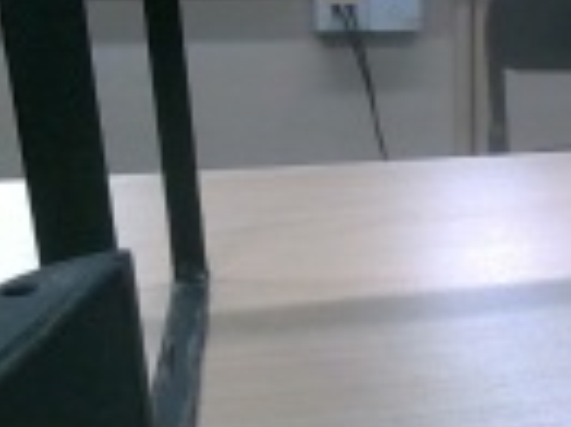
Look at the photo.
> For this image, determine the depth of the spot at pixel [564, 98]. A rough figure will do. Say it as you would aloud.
One hundred fifty-one centimetres
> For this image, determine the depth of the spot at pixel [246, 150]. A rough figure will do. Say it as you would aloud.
One hundred sixty-one centimetres
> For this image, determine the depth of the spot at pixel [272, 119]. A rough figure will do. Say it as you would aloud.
One hundred sixty centimetres
